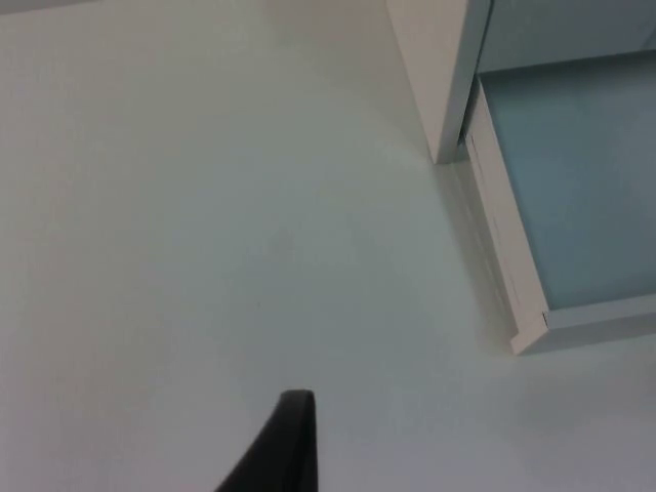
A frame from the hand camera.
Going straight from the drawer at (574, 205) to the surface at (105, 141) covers 394 mm.
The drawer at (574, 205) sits 498 mm from the camera.
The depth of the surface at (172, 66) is 587 mm.
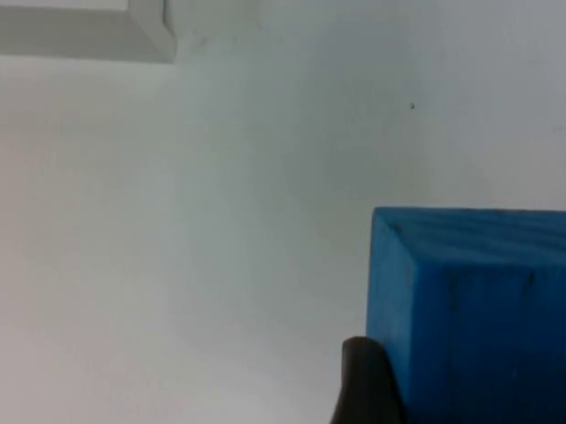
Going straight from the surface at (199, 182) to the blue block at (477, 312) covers 214 mm.
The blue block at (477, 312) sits 88 mm from the camera.
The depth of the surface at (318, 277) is 278 mm.
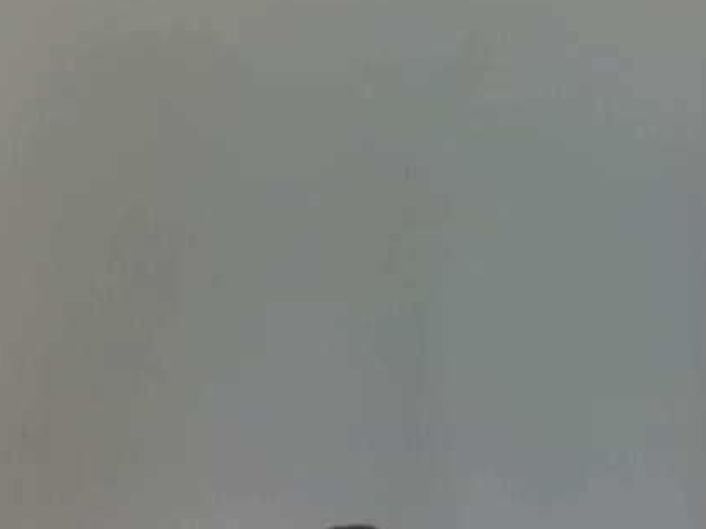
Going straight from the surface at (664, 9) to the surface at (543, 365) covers 165 mm.
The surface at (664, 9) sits 440 mm from the camera.
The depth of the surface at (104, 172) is 433 mm.
